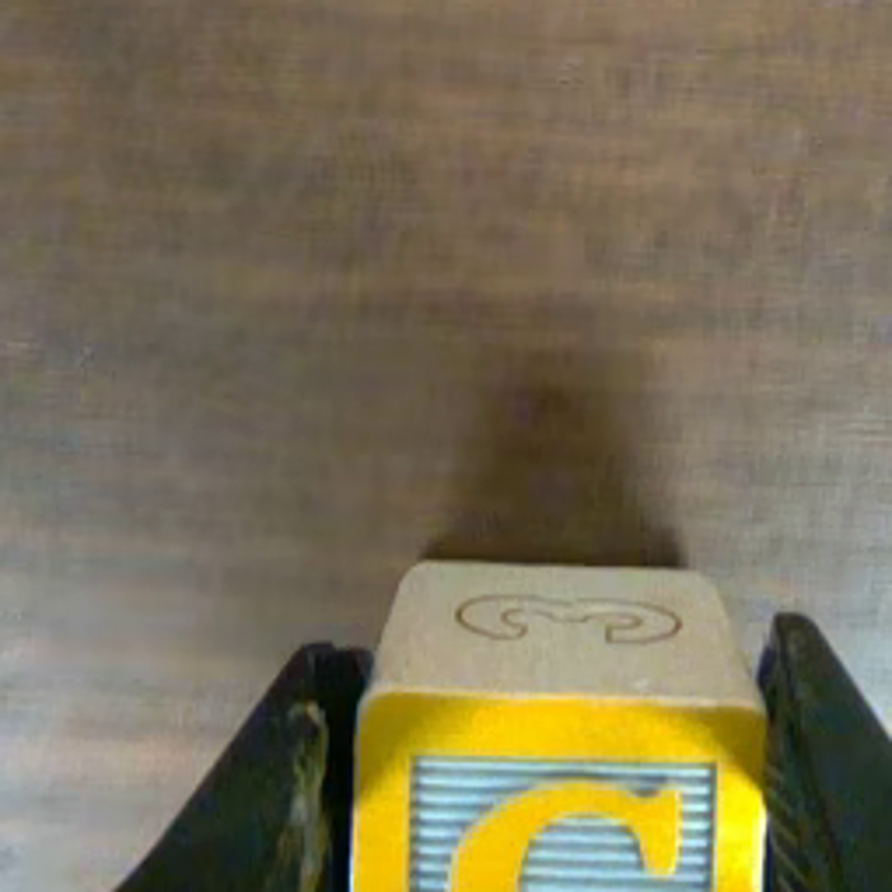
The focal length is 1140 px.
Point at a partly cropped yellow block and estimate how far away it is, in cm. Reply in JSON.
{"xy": [564, 725], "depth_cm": 8.2}
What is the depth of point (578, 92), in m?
0.111
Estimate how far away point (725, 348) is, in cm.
11.4
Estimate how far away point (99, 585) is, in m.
0.115
